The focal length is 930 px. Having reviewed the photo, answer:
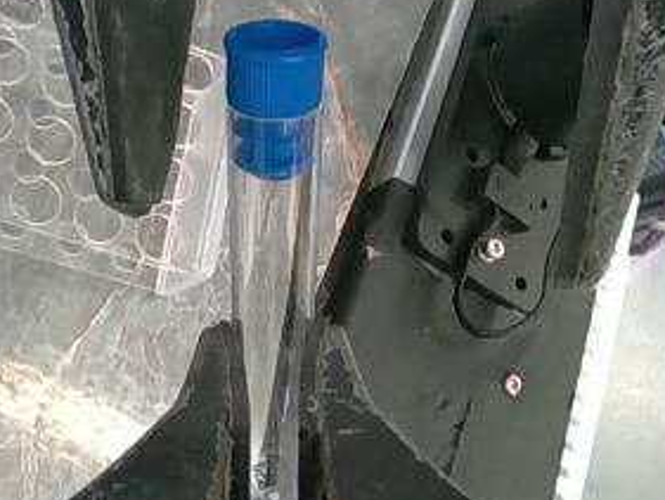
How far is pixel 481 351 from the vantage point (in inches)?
14.65

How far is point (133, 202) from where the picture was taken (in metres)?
0.121

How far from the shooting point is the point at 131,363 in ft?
0.981

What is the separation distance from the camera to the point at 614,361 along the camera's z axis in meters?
0.415

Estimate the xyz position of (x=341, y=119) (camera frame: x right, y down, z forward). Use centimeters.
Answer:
(0.3, -5.1, 36.6)

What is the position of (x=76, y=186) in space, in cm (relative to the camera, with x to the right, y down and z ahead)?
(-8.4, -2.1, 30.0)

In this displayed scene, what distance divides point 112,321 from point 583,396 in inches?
8.18

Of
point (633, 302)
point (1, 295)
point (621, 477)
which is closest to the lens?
point (1, 295)

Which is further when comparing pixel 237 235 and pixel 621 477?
pixel 621 477

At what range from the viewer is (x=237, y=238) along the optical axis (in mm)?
129

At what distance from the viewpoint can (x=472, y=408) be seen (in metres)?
0.363

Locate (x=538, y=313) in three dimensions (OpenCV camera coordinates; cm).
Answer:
(8.5, 2.6, 39.0)

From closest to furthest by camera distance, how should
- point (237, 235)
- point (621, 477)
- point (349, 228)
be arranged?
point (237, 235) < point (349, 228) < point (621, 477)

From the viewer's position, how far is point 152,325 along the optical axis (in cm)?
30.5

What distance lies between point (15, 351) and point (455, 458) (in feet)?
0.552

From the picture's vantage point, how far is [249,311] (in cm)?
13.3

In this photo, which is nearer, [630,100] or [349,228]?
[630,100]

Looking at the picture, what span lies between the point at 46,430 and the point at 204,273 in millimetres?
75

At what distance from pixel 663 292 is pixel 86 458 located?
0.285 m

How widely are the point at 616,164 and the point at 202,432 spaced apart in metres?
0.054

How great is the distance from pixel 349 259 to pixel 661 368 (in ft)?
0.556

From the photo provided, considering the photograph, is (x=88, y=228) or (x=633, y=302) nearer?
(x=88, y=228)

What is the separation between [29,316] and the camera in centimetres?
28.5
